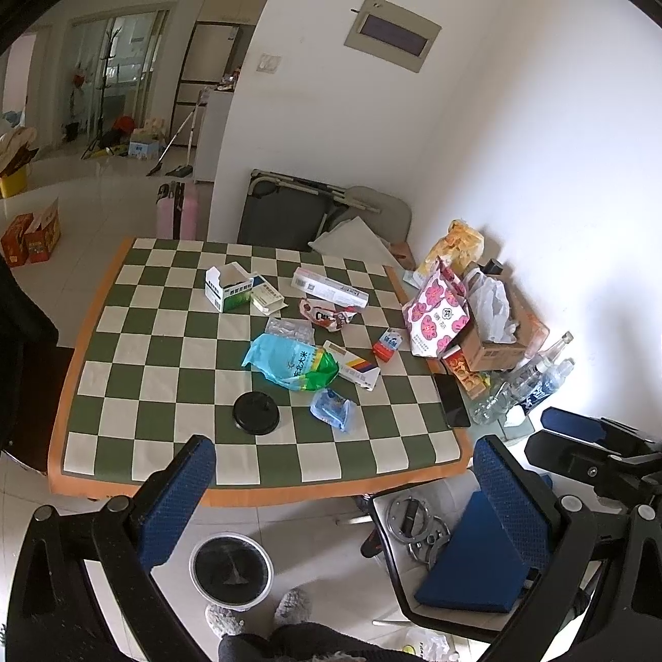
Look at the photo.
1. Between the round lid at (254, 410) and the red-and-white wrapper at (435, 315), which one is actually smaller?
round lid
2. Moving the round lid horizontally to reach the red-and-white wrapper: right or left?
right
